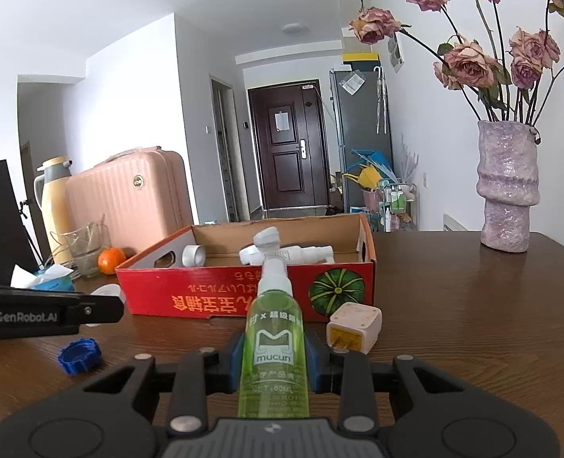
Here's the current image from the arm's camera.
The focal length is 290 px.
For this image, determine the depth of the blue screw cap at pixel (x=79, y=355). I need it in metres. Its depth is about 0.254 metres.
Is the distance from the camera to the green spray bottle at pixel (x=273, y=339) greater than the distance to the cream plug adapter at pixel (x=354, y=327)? nope
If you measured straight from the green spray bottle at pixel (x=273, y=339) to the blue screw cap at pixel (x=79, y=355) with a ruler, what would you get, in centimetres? Approximately 27.8 centimetres.
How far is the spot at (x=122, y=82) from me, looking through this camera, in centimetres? It's roughly 266.2 centimetres from the lens.
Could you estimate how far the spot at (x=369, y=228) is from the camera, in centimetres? 39.7 centimetres.
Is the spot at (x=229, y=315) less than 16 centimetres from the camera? nope
